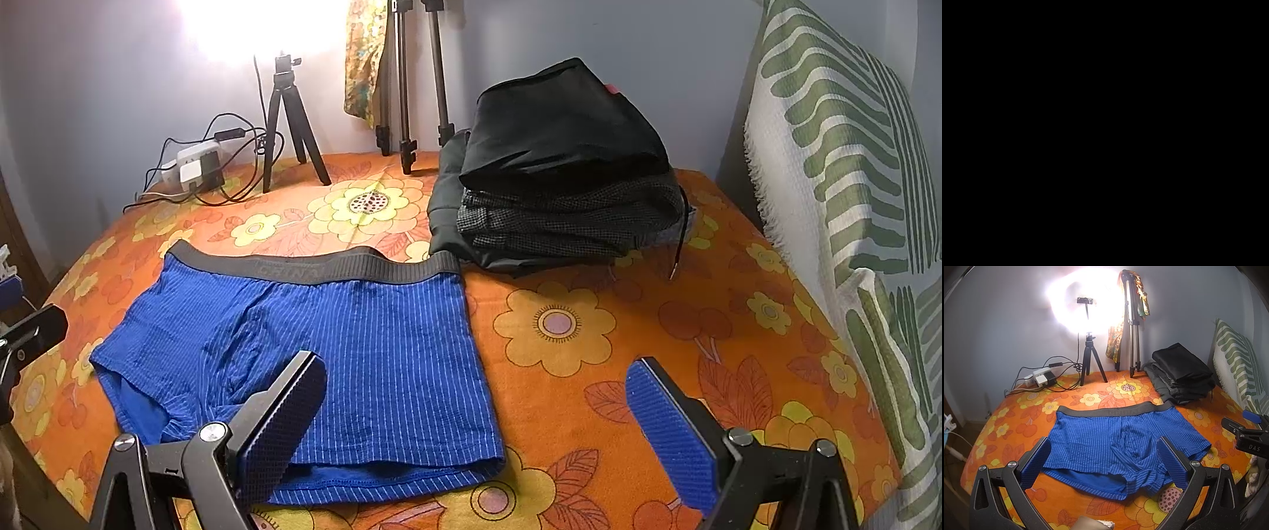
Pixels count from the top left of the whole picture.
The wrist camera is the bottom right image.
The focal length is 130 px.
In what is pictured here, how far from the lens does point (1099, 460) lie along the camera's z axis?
243 mm

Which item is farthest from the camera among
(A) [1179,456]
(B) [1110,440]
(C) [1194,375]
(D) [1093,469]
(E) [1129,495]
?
(C) [1194,375]

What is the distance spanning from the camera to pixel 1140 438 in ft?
0.931

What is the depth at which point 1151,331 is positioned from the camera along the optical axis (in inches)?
20.56

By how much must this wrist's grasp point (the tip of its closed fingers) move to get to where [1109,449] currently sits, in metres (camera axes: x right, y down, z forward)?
(0.012, 0.074, 0.134)

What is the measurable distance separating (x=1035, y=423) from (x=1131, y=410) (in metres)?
0.304

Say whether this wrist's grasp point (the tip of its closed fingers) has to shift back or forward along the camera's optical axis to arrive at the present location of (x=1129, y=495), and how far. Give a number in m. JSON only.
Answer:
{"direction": "forward", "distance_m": 0.047}

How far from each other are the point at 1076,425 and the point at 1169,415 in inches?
10.73

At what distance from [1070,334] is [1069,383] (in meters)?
0.232

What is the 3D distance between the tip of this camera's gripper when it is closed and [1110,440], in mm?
163

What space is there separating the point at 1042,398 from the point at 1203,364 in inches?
26.14

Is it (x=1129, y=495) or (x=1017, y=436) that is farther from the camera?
(x=1017, y=436)

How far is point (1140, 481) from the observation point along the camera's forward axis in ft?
0.619

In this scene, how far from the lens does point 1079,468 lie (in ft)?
0.746

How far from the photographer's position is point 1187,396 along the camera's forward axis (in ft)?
1.212

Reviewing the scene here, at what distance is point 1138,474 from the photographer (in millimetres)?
204

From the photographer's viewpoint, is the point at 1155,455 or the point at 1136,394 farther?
the point at 1136,394

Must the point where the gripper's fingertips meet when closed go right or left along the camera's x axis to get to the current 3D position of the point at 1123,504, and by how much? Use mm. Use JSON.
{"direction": "right", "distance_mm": 36}

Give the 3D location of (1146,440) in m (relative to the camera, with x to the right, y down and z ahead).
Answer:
(0.099, 0.093, 0.271)

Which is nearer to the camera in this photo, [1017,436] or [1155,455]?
[1155,455]

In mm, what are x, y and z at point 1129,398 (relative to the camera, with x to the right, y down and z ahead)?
(89, -6, 430)

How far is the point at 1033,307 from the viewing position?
394mm

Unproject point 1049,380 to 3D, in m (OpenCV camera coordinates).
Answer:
(-0.246, -0.090, 0.523)

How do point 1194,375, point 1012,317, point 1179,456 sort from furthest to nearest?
point 1012,317
point 1194,375
point 1179,456

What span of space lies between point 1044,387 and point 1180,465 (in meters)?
0.573

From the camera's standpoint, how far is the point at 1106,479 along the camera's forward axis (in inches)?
8.23

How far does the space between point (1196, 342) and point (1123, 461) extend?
0.768m
